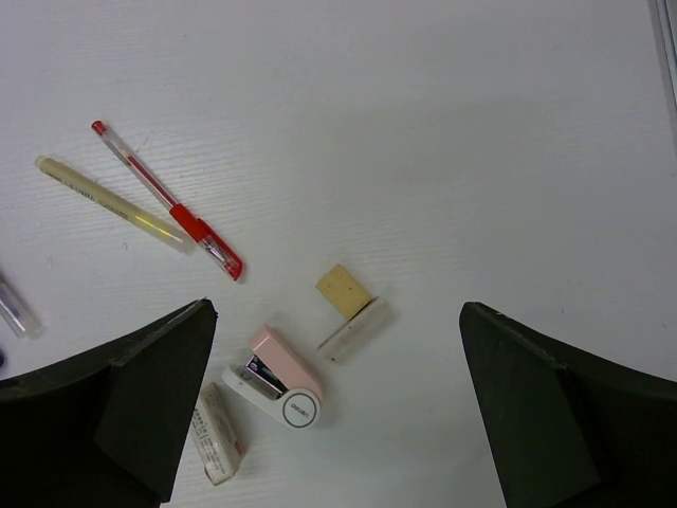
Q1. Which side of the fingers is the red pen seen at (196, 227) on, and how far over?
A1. I need to move sideways to line up with the red pen seen at (196, 227), and the move is 94 mm to the left.

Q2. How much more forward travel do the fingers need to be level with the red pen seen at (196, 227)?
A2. Along the gripper's pointing direction, the red pen seen at (196, 227) lies ahead of the fingertips by 113 mm.

